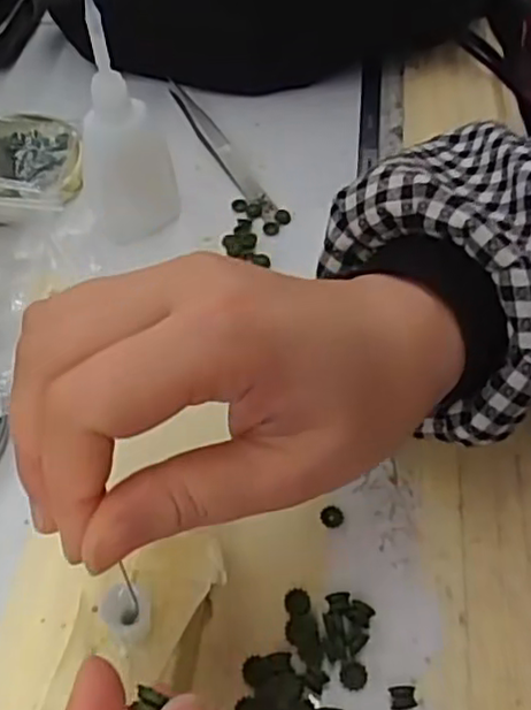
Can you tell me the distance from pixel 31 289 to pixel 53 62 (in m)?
0.21

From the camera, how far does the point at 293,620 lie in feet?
0.84

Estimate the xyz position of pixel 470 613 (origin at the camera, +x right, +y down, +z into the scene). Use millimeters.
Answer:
(70, 88, 258)

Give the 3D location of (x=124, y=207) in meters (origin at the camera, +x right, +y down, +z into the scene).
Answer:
(-0.067, -0.070, 0.352)

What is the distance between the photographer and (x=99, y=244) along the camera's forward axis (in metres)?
0.36

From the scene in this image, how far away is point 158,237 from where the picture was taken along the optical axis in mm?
367

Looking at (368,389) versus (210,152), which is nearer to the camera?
(368,389)

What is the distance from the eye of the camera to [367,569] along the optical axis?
0.875ft

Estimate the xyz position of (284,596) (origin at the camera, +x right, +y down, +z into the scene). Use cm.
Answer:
(0.6, 8.4, 26.1)

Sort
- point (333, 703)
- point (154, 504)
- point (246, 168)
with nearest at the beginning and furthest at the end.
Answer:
point (154, 504), point (333, 703), point (246, 168)

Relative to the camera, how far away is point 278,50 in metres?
0.42

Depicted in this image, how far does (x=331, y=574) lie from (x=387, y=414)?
0.08 metres

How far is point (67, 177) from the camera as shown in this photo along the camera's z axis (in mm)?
382

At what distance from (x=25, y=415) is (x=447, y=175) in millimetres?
191

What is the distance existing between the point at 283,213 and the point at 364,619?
7.97 inches

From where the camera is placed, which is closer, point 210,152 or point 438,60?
point 210,152

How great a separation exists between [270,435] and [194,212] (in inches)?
8.28

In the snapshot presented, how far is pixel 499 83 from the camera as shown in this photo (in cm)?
43.0

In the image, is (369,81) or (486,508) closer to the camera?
(486,508)

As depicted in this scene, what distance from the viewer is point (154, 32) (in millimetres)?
410

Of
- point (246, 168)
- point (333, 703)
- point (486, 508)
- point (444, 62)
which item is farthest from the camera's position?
point (444, 62)

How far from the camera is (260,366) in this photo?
0.586 feet

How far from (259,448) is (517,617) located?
125 mm
